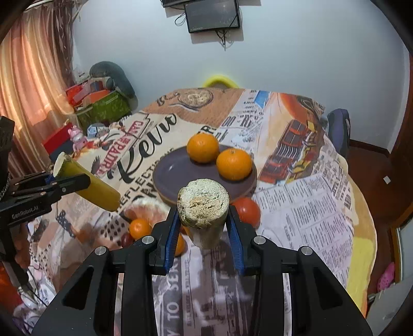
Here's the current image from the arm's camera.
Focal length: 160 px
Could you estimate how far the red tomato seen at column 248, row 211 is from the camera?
approx. 0.202 meters
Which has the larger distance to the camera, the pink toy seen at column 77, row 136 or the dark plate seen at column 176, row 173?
the pink toy
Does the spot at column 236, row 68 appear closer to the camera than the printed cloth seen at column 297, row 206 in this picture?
nope
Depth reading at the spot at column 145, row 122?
approx. 0.502 meters
